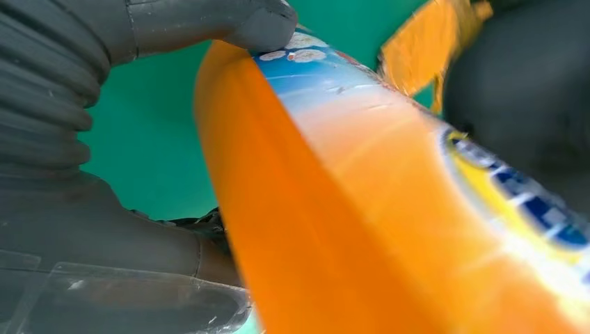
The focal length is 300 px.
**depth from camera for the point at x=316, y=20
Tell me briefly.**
The point at x=316, y=20 has a depth from the camera of 288 millimeters.

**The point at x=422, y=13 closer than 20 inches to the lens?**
Yep

